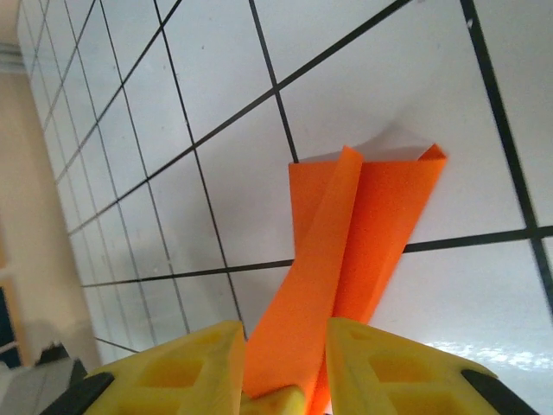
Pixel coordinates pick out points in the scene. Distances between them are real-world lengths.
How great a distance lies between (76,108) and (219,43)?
344 millimetres

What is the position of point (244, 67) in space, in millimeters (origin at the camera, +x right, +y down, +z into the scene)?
(-20, -89, 211)

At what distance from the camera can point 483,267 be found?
0.438 ft

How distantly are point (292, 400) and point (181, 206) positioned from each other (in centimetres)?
19.0

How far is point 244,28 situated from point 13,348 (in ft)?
2.311

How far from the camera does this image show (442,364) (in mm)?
65

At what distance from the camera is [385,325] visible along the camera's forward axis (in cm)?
17.1

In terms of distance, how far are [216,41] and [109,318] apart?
48.4cm

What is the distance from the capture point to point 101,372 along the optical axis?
0.217ft

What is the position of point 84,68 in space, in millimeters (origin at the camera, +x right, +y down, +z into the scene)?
(-236, -175, 415)

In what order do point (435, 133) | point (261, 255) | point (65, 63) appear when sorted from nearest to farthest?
point (435, 133)
point (261, 255)
point (65, 63)

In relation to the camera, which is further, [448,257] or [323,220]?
[323,220]

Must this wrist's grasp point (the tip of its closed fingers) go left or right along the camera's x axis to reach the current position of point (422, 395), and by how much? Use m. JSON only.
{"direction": "right", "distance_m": 0.023}

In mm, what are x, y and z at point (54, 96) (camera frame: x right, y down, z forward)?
(-350, -181, 534)

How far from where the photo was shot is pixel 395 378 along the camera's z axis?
0.233 ft

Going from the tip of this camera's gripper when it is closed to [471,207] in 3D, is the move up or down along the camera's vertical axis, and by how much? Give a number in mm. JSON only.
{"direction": "up", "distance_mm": 36}

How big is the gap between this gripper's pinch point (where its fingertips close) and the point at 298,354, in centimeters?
11.7

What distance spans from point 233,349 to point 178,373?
13mm

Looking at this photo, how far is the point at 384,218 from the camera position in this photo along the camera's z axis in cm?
16.0

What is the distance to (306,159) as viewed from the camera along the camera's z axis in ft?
0.618

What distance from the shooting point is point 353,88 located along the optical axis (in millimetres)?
160

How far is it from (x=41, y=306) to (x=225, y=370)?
73.6 centimetres

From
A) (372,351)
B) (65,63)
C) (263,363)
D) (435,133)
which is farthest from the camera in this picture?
(65,63)

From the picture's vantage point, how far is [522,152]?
118mm

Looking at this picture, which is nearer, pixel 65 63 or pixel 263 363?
pixel 263 363

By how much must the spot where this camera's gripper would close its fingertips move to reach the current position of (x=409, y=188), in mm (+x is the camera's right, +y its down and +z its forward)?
(56, -44, 55)
